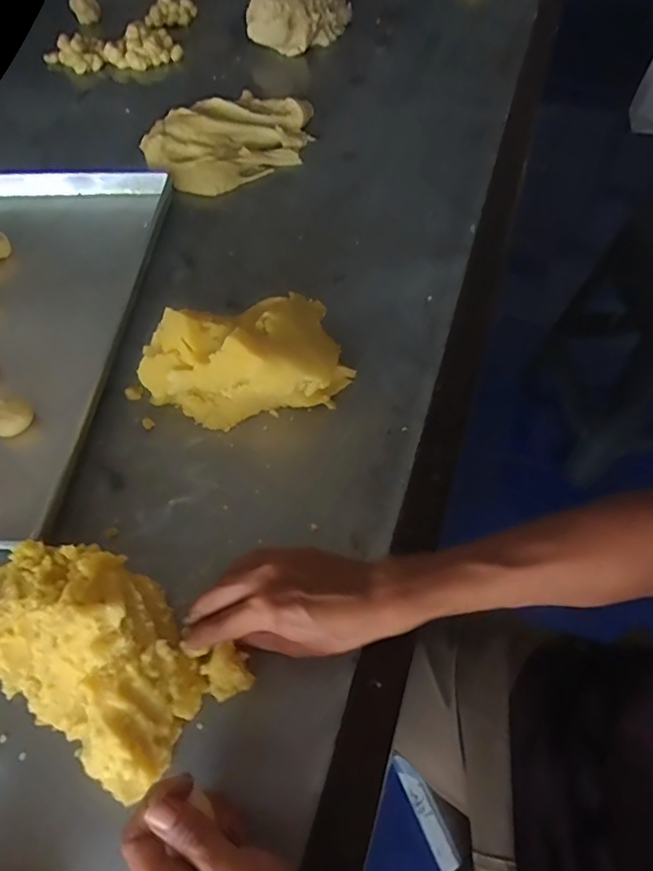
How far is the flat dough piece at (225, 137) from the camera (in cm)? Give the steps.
Edge pixels: (145, 162), (313, 110)
Actual span ≈ 24.6 cm
Span in the image = √((313 − 145)² + (162 − 110)²) = 176 px
Focal length ≈ 530 px
Depth = focal length × actual span / span in the image = 530 × 24.6 / 176 = 74.1 cm
